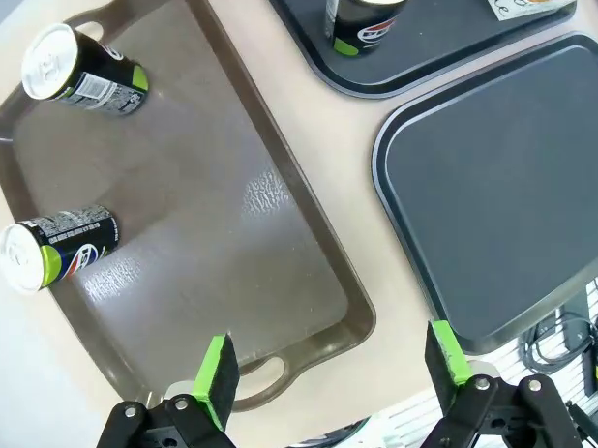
Find the depth of the spot at 549,310. No need to be exact. Don't use digits.

thirty-two centimetres

The spot at 327,59 closer than the spot at 407,336?

yes

At what distance from the camera does the spot at 487,228 appear? No need to be exact. Don't use digits.

thirty centimetres

